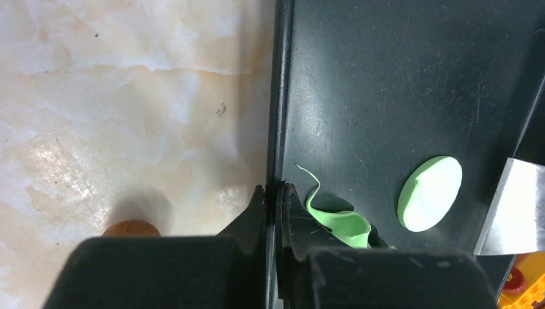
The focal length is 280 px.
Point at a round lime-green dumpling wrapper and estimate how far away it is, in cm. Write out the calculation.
Location: (430, 189)
Edges: (407, 229), (450, 157)
Size in pixels = √((450 − 407)² + (229 − 157)²) = 84 px
True size ≈ 6.2 cm
Distance from the camera = focal length × true size ÷ size in pixels = 280 × 6.2 ÷ 84 = 20.7 cm
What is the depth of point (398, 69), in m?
0.16
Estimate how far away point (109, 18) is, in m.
0.11
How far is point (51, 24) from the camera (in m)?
0.10
